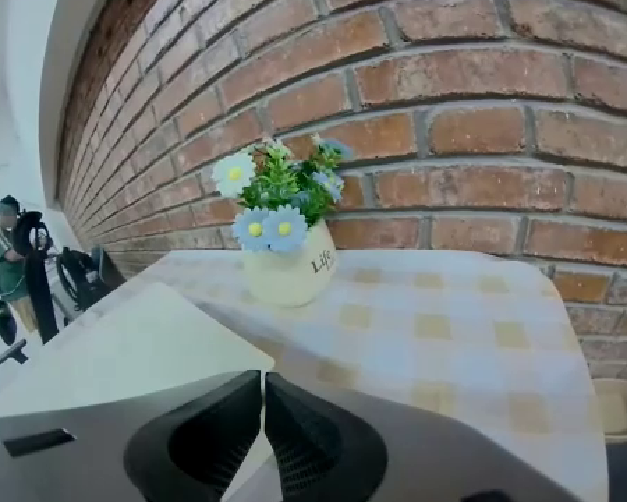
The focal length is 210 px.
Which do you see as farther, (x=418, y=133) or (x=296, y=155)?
(x=296, y=155)

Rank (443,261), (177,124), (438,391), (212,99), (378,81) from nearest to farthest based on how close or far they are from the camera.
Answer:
(438,391) < (378,81) < (443,261) < (212,99) < (177,124)

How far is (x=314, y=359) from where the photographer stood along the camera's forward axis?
0.18 m

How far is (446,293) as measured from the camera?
0.21 metres

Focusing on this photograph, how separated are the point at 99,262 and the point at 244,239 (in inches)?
56.86

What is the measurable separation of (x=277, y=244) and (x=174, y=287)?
310mm

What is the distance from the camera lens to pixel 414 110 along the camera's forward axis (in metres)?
0.20

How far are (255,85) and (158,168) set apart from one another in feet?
1.04

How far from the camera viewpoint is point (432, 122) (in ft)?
0.66

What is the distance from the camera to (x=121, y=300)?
1.139ft

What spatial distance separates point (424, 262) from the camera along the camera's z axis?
254 millimetres

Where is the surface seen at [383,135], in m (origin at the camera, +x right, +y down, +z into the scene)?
(0.083, -0.130, 0.228)

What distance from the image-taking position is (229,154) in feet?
1.02

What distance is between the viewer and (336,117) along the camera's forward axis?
0.774 feet

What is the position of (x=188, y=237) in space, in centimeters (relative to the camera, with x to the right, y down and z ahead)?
(-31.1, -3.8, 47.0)

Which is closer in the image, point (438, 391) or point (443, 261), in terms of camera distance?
point (438, 391)

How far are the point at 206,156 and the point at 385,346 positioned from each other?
1.273ft
